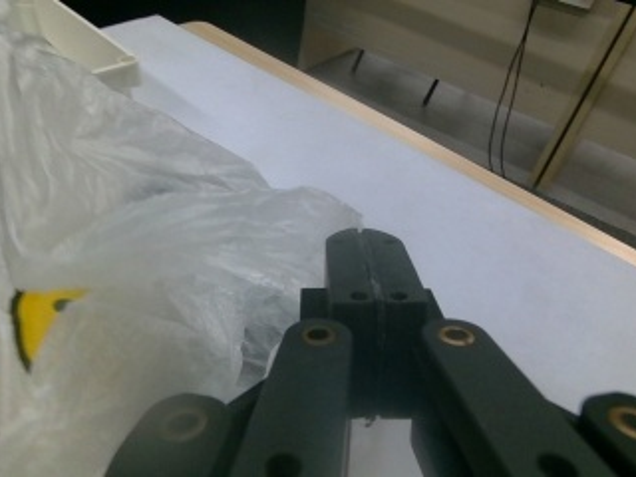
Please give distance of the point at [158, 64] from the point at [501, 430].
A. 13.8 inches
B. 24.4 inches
B
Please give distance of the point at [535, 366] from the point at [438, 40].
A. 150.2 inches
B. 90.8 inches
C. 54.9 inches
C
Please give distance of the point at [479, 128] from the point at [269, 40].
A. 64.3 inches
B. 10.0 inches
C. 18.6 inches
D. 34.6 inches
D
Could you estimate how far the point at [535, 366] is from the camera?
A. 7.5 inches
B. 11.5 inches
B
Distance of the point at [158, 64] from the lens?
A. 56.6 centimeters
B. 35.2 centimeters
A
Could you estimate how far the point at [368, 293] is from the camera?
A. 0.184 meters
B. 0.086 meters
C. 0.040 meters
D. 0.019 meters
B
